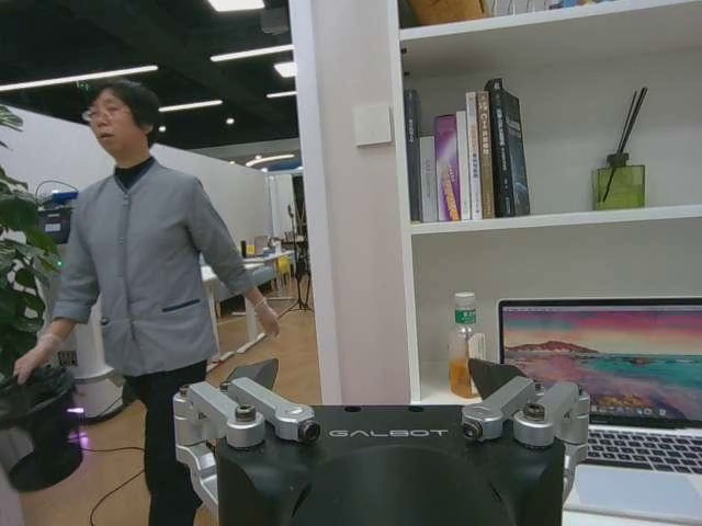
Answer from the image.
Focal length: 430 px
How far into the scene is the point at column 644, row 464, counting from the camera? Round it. 22 inches
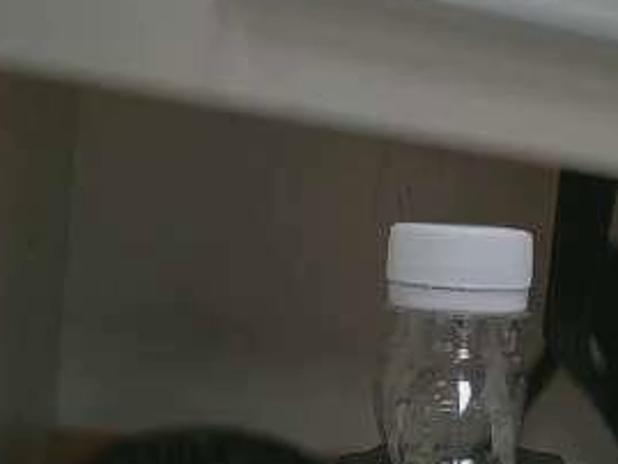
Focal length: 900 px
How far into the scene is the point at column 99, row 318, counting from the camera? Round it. 38 inches
